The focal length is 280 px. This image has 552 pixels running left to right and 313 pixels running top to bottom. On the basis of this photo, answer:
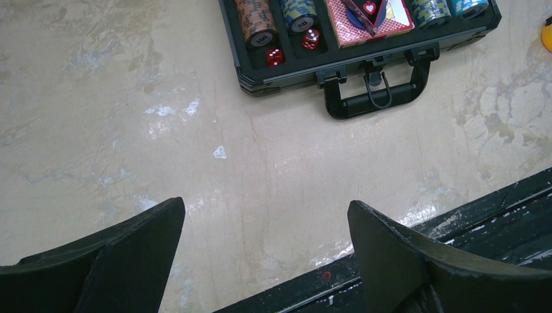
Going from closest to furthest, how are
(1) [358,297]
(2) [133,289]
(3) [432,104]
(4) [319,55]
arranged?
1. (2) [133,289]
2. (4) [319,55]
3. (1) [358,297]
4. (3) [432,104]

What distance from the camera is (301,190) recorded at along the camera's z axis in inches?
14.19

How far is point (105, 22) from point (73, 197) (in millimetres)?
232

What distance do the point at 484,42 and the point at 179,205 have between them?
0.468m

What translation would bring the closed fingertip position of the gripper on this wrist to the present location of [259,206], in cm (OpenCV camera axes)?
(-1.8, 3.7, 20.7)

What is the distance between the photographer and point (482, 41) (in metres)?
0.396

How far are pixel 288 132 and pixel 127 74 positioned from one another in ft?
0.733

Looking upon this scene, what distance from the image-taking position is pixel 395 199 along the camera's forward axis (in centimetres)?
36.5

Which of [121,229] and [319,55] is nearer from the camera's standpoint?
[121,229]

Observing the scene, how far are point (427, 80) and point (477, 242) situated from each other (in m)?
0.224

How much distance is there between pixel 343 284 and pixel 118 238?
0.322 meters

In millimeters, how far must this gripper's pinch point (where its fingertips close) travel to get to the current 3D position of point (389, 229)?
68

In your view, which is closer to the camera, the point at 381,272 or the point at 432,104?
the point at 381,272

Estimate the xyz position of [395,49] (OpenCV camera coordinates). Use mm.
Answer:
(138, -129, 331)

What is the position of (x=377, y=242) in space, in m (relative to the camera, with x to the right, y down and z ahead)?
(0.036, 0.031, 0.104)

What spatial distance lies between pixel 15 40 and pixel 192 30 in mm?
227

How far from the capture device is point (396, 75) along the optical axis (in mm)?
380

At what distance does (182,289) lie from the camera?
1.114ft

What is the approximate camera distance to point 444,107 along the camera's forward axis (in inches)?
15.07

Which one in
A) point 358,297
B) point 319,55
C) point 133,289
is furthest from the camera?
point 358,297

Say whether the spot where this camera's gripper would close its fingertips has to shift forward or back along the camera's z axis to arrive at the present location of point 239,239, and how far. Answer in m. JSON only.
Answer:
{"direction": "forward", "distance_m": 0.201}

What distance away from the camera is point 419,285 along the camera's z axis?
0.074m

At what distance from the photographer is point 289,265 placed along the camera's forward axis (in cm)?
35.0

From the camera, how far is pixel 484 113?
385 millimetres

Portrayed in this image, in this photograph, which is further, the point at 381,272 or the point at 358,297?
the point at 358,297

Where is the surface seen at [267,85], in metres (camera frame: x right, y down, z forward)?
(-0.014, -0.084, 0.328)

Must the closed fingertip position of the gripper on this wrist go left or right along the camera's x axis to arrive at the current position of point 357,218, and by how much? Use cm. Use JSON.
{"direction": "right", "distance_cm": 4.4}
